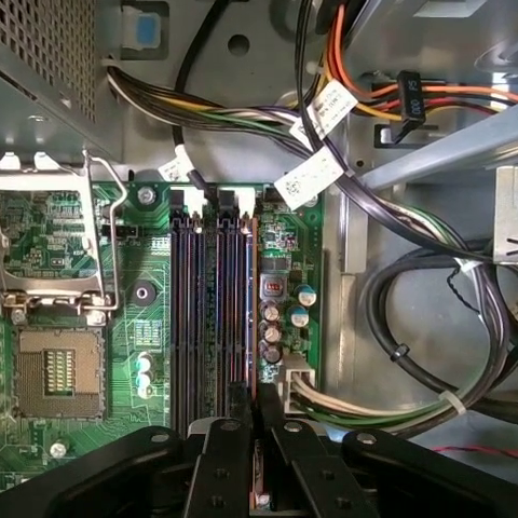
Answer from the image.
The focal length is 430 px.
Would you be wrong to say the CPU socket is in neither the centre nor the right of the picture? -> no
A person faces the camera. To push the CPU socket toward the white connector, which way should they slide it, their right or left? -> left
